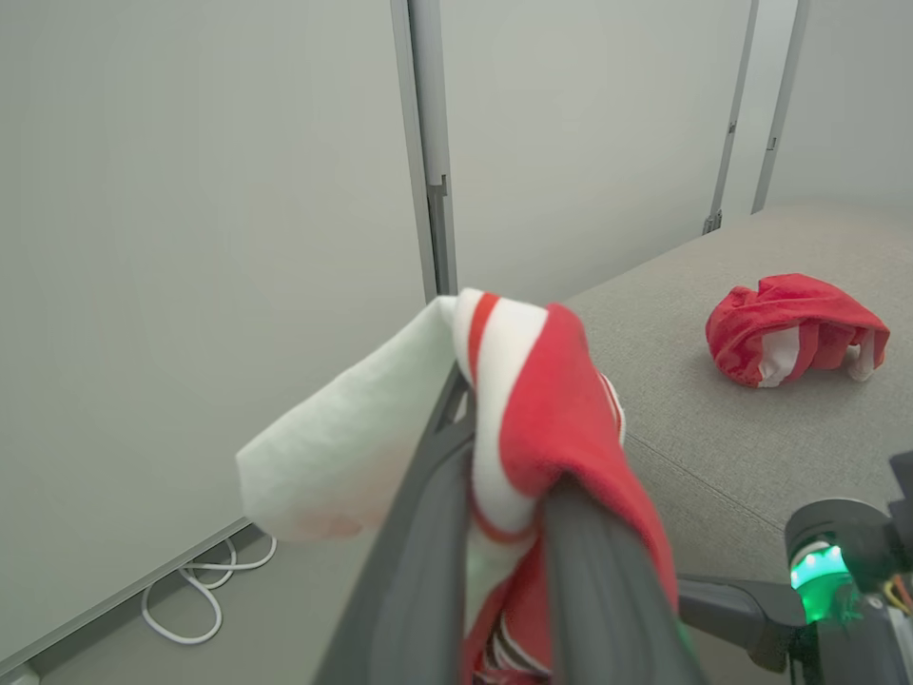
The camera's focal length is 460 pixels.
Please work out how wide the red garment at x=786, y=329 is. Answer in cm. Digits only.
9.4
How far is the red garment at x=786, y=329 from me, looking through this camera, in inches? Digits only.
16.2
